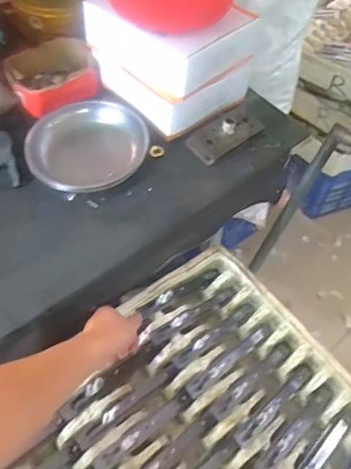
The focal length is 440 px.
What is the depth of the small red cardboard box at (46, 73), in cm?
86.9
